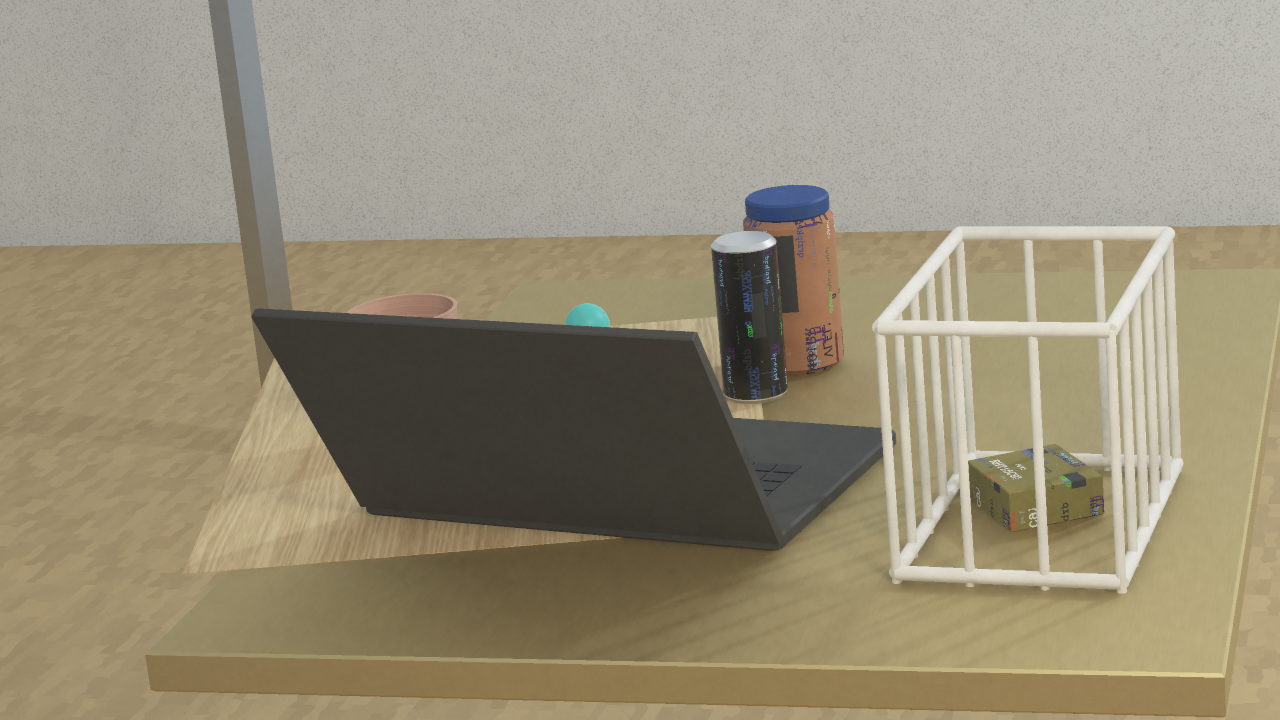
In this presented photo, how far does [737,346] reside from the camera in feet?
7.572

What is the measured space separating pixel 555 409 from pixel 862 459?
285mm

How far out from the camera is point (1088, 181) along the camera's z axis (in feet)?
17.524

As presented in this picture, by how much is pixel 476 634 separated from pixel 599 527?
0.182 meters

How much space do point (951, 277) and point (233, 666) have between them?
0.944 m

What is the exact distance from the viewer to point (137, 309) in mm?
5430

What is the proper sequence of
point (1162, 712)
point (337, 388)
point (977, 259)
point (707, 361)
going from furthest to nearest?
1. point (977, 259)
2. point (337, 388)
3. point (707, 361)
4. point (1162, 712)

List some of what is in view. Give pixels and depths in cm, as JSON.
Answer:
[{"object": "jar", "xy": [803, 272], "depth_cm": 235.4}, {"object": "box", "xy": [1014, 487], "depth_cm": 200.1}]

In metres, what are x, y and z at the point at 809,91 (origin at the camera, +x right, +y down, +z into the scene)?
(0.323, -0.512, 5.431)

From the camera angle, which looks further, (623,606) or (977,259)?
(977,259)

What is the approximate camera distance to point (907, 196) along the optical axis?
5444 millimetres

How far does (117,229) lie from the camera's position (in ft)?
19.424

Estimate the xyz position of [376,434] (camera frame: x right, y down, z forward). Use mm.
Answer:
(-191, 54, 2069)

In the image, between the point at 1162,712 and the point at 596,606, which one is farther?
the point at 596,606

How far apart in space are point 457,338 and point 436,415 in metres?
0.099

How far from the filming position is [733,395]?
2.325 m

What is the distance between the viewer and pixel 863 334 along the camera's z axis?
2.481 metres

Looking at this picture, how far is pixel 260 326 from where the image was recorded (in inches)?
79.30
